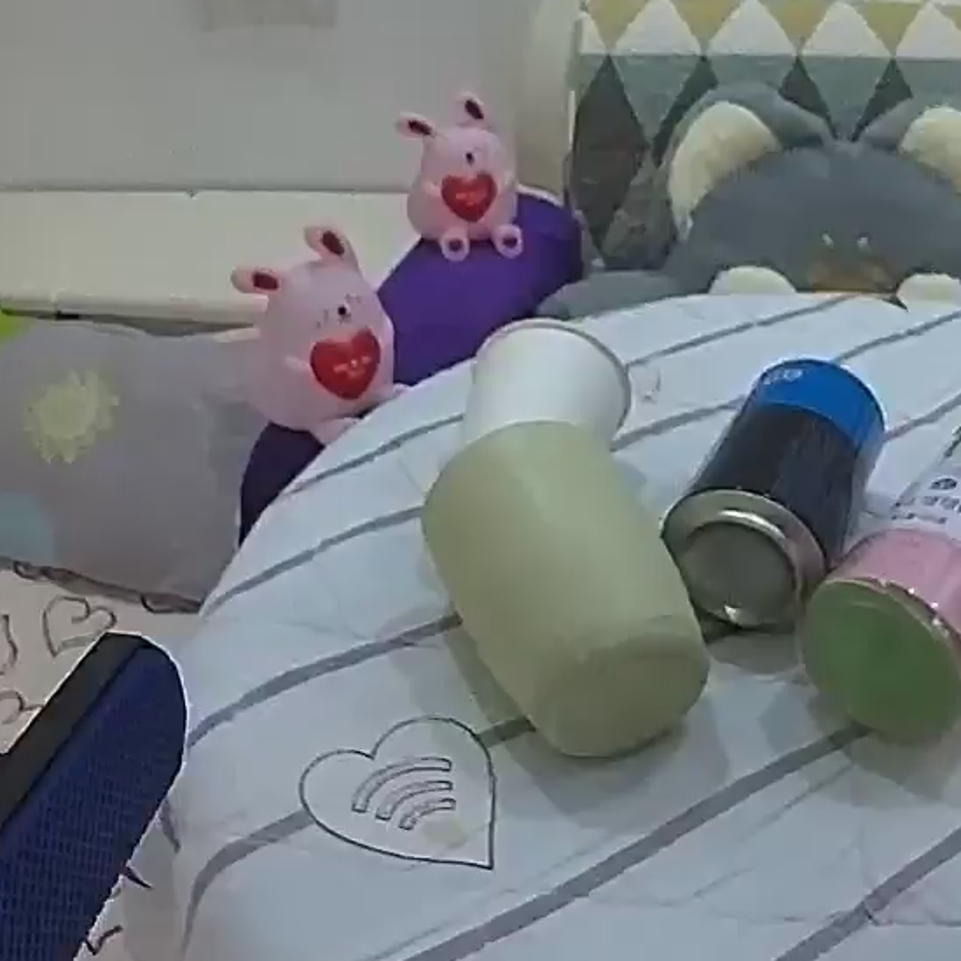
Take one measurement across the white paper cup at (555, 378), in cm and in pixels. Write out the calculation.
Actual span ≈ 6.8 cm
Opposite edges: (472, 381), (628, 377)
Apparent span = √((628 − 472)² + (381 − 377)²) = 156 px
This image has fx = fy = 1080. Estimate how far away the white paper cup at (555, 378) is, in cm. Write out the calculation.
Distance from the camera = focal length × actual span ÷ apparent span = 1080 × 6.8 ÷ 156 = 47.1 cm
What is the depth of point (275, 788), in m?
0.32
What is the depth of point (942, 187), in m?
1.09
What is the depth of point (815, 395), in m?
0.44
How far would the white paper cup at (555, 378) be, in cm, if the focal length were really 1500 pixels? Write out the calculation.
Distance from the camera = focal length × actual span ÷ apparent span = 1500 × 6.8 ÷ 156 = 65.4 cm
